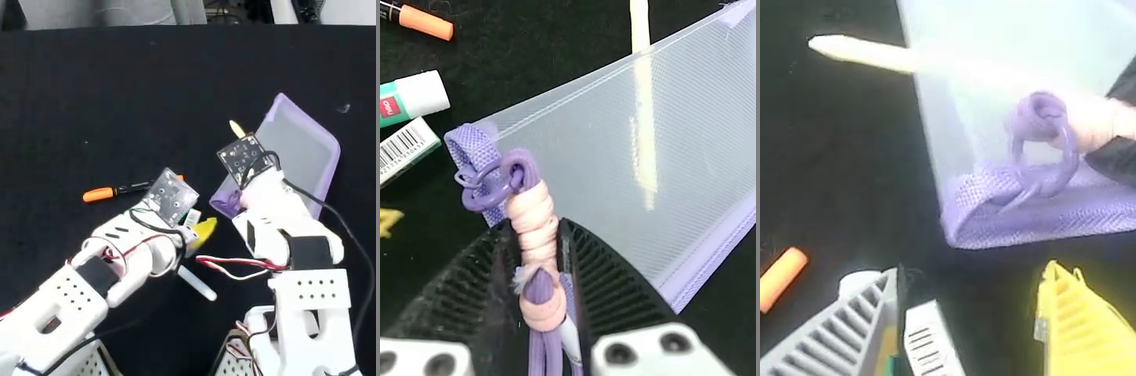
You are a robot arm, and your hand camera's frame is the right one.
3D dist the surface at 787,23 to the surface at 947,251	18cm.
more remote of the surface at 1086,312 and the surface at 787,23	The surface at 787,23.
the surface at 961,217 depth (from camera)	16cm.
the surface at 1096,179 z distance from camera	15cm.
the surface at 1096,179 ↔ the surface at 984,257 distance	8cm.
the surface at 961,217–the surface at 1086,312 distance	6cm.
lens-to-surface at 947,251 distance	22cm.
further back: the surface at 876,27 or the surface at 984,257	The surface at 876,27.
